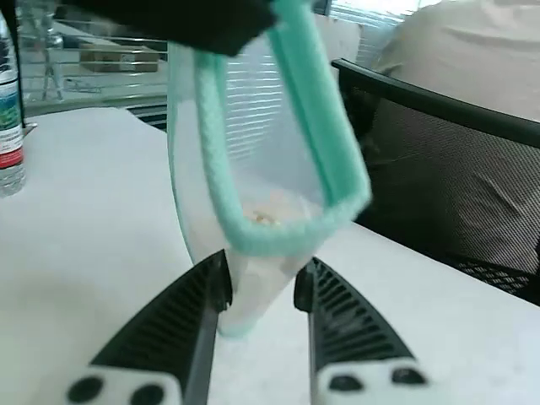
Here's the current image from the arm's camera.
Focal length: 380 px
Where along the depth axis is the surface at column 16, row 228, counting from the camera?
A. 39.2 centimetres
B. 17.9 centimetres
A. 39.2 centimetres
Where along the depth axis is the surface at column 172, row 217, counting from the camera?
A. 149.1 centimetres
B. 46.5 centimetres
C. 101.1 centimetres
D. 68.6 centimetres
B. 46.5 centimetres
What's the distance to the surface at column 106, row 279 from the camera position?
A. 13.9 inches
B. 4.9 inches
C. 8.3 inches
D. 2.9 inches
A. 13.9 inches
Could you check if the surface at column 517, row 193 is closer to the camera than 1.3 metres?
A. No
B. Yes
B. Yes
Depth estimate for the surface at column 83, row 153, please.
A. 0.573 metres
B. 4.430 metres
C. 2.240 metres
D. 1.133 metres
A. 0.573 metres
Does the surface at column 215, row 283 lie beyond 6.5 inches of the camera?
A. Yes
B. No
B. No
